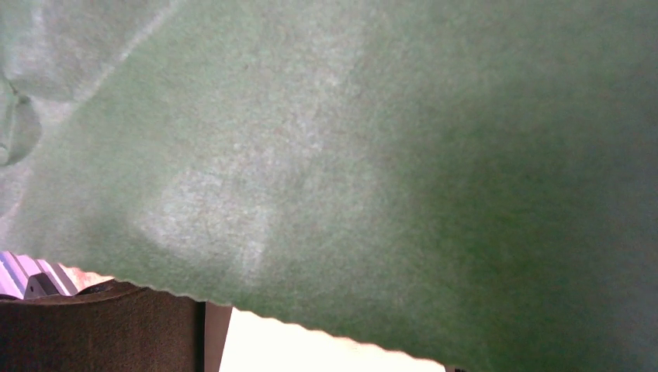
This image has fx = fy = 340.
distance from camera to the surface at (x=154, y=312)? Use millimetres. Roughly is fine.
74 mm
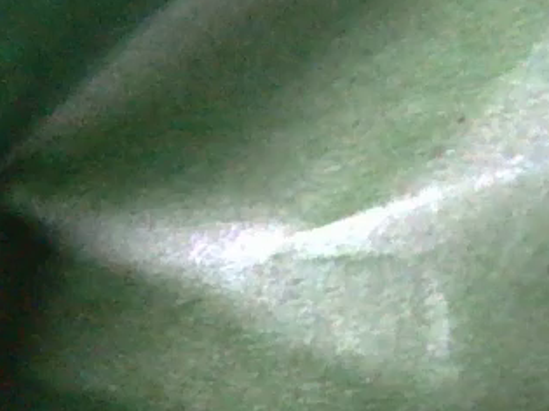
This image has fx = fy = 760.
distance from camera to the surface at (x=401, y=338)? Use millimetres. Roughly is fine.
62 mm
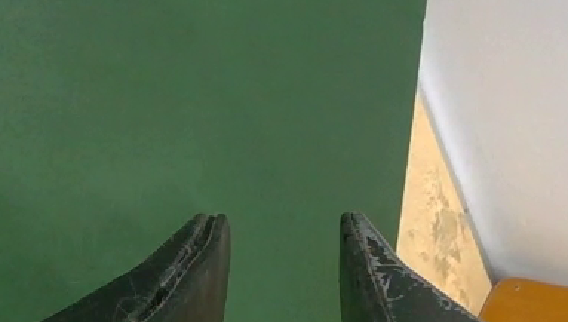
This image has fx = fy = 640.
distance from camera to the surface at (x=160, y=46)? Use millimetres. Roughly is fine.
218 mm
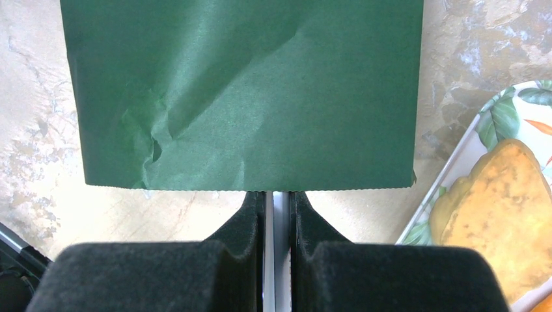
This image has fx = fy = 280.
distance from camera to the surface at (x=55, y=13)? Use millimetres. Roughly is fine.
302 mm
